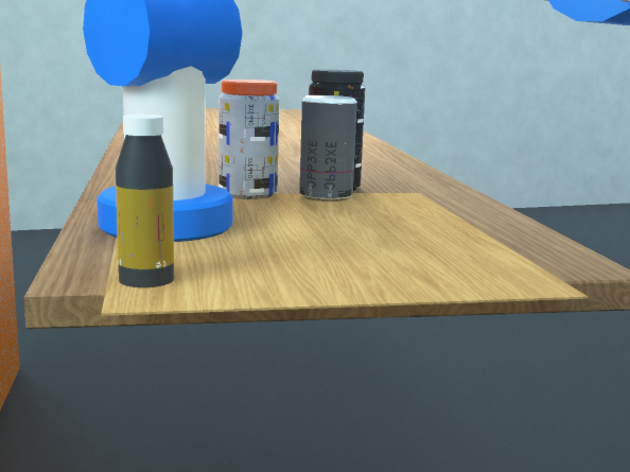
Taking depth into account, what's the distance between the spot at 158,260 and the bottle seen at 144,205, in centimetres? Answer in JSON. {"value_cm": 4.5}
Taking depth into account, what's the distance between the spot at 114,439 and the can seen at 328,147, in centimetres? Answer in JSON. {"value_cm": 117.4}
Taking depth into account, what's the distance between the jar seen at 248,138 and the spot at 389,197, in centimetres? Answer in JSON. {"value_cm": 19.4}
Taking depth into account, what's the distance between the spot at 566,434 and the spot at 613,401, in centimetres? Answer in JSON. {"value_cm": 26.6}
